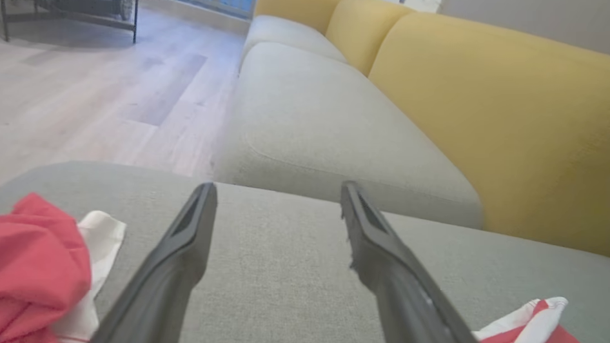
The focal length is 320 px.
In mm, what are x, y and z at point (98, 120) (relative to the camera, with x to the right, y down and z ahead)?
(-762, -190, 1091)

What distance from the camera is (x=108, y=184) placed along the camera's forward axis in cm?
32.9

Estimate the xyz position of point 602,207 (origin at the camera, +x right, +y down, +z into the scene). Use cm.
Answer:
(59.3, 7.2, 65.8)

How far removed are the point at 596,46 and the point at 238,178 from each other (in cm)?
106.8

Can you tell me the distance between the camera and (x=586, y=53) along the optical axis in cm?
67.7

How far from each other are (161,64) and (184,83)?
30.7 cm

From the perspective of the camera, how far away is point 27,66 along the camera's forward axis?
1.26 metres

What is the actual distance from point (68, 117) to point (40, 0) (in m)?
1.71

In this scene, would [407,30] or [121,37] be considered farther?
[121,37]

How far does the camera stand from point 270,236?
33.4cm

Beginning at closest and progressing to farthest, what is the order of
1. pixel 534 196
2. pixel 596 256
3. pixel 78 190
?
pixel 78 190 < pixel 596 256 < pixel 534 196

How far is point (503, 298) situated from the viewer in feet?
1.19

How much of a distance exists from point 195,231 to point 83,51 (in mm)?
2048

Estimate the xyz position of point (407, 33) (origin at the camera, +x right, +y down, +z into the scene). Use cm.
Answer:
(42.0, -56.8, 131.2)

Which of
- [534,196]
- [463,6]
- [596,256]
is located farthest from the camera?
[463,6]

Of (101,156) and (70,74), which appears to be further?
(70,74)

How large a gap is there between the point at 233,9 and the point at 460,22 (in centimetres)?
313.4

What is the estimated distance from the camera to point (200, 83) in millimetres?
1723

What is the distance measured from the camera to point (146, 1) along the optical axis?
325.7 centimetres

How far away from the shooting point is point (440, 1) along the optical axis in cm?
171.5

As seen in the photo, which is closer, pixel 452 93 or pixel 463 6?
pixel 452 93

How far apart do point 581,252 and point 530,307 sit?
14.14 inches

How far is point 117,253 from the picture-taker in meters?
0.26
